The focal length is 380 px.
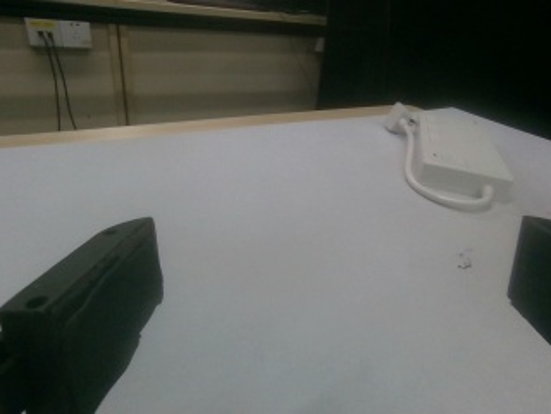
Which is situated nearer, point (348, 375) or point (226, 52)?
point (348, 375)

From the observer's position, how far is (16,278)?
0.21m

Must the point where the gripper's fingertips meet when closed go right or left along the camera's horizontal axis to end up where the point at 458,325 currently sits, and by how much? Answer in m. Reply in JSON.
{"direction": "right", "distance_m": 0.087}

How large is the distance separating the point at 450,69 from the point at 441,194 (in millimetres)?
723

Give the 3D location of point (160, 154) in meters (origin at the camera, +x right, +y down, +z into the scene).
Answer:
(-0.109, -0.051, 0.367)

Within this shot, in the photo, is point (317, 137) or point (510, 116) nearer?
point (317, 137)

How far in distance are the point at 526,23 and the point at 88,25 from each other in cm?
123.5

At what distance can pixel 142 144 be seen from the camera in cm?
38.4

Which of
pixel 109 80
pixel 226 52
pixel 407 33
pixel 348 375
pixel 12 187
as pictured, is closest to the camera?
pixel 348 375

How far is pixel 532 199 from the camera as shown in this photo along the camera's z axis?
36.1cm

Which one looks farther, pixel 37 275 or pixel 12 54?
pixel 12 54

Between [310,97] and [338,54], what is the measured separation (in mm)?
478

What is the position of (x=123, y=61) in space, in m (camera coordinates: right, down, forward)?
(-0.532, -0.510, 1.339)

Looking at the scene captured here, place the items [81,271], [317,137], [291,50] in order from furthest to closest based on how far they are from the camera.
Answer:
[291,50] > [317,137] > [81,271]

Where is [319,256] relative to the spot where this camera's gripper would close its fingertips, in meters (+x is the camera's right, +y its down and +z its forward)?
(0.013, 0.025, 0.137)

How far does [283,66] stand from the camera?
1668 mm

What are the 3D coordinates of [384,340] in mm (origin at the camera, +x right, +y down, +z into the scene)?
(57, 70, 192)

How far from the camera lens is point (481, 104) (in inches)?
33.70

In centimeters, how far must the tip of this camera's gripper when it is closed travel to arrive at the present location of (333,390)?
9.1

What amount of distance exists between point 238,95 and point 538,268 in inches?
64.67

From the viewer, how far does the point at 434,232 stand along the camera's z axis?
0.953 ft

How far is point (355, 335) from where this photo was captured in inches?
7.62

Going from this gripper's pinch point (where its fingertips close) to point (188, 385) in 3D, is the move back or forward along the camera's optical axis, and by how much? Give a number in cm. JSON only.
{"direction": "forward", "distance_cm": 5.0}

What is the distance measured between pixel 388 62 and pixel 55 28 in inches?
40.49

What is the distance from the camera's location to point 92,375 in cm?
6.5

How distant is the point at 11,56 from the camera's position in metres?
1.17

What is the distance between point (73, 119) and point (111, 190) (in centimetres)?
122.4
